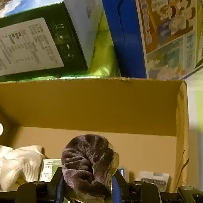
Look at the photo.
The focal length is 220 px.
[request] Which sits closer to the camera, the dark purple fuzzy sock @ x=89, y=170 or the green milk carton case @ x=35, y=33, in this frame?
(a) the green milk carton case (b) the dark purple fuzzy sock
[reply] (b) the dark purple fuzzy sock
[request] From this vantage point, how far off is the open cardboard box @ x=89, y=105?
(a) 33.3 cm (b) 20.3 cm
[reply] (a) 33.3 cm
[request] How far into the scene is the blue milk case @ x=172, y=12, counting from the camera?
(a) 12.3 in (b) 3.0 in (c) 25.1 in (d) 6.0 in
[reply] (a) 12.3 in
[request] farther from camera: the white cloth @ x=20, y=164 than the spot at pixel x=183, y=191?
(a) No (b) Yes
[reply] (b) Yes
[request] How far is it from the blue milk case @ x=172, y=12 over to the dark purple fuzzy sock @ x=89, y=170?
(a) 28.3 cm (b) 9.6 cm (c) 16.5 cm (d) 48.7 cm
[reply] (a) 28.3 cm
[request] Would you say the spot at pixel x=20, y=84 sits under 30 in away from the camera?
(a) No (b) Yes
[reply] (b) Yes
